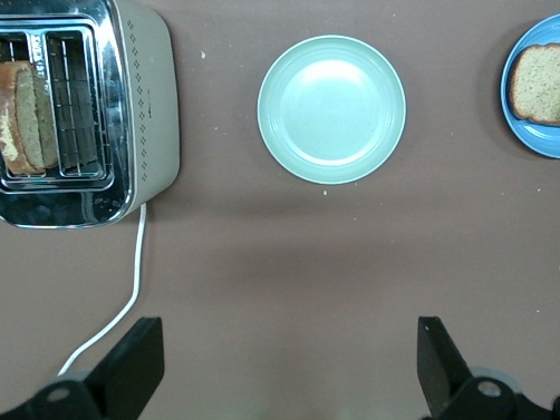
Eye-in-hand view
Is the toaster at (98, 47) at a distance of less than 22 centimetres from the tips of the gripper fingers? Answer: Nope
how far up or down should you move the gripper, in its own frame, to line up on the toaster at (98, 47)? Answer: Up by 15.0 centimetres
